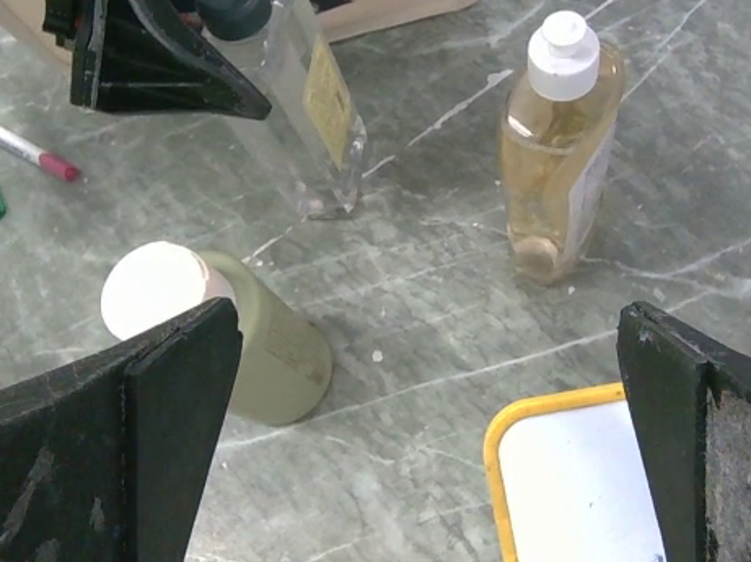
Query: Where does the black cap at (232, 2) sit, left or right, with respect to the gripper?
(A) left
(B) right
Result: (A)
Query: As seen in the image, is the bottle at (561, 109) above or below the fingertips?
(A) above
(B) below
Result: (A)
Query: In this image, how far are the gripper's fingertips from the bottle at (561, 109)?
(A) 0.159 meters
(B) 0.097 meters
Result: (A)
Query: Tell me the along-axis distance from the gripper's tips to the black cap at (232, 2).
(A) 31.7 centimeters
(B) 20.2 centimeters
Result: (B)
